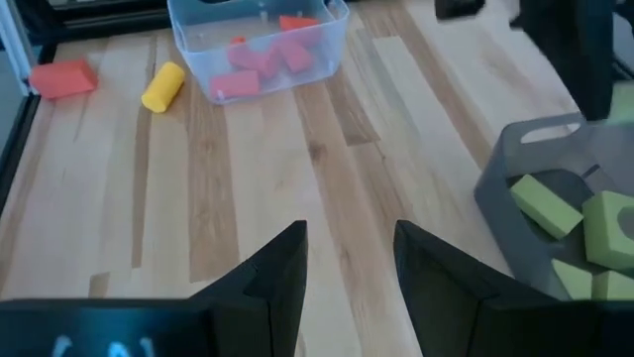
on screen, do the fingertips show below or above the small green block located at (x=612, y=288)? Above
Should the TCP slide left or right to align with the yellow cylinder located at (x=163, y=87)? Left
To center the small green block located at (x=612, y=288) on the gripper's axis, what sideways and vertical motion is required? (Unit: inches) Right by 8.3 inches / down by 4.2 inches
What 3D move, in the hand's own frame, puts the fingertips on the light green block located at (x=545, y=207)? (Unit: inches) Right by 7.9 inches / down by 2.9 inches / forward by 7.0 inches
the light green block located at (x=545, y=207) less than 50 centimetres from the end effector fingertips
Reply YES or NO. YES
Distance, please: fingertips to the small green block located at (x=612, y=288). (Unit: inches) 10.2 inches
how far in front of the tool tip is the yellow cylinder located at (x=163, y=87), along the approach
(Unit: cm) 30.6 centimetres
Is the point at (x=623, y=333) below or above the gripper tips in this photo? Below
